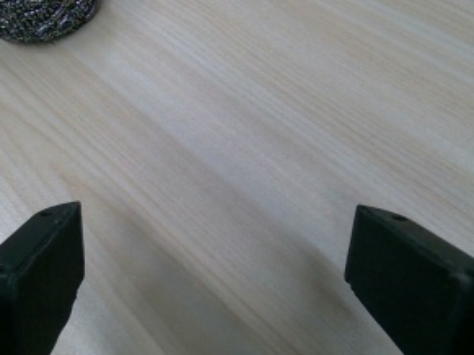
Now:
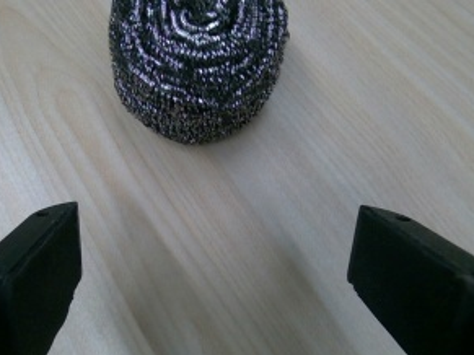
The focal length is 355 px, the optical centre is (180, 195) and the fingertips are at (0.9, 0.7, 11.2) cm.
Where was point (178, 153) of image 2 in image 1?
[37, 56]
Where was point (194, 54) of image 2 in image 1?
out of view
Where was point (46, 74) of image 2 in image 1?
out of view
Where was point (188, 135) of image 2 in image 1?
[35, 34]
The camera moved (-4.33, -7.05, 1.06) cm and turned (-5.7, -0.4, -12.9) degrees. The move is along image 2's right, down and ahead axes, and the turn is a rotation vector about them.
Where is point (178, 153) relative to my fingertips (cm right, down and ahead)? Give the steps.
Same point in image 1: (37, 56)
Lens distortion: small
With the camera's turn undone = (37, 56) rotated by (5.7, 0.4, 12.9) degrees = (73, -16)
Disparity in y = -16 - 153 = -169 px
Pixels from centre = -16 - 195 = -211 px
Depth = (focal length * move down - pixels from centre * move ahead) / disparity = (355 * (-7.05) - (-211) * 1.06) / (-169) = (-2502.75 - (-223.66)) / (-169) = -2279.09 / (-169) = 13.5 cm
Right of the camera = (x - centre x) * depth / focal length = (178 - 180) * 13.5 / 355 = -0.1 cm
Down from the camera = (y - centre y) * depth / focal length = (153 - 195) * 13.5 / 355 = -1.6 cm
Offset = (right, down, depth) - fingertips = (-0.1, -1.6, 13.5) - (0.9, 0.7, 11.2) = (-1.0, -2.3, 2.3) cm
Would the fingertips close on that exact spot? no
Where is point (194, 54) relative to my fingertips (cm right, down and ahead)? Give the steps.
Same point in image 1: out of view, so can't triangulate
Depth ~ 10.1 cm
Right of the camera = (x - centre x) * depth / focal length = (194 - 180) * 10.1 / 355 = 0.4 cm
Down from the camera = (y - centre y) * depth / focal length = (54 - 195) * 10.1 / 355 = -4.0 cm
Offset = (right, down, depth) - fingertips = (0.4, -4.0, 10.1) - (0.9, 0.7, 11.2) = (-0.5, -4.7, -1.1) cm
Would the fingertips close on that exact spot? no
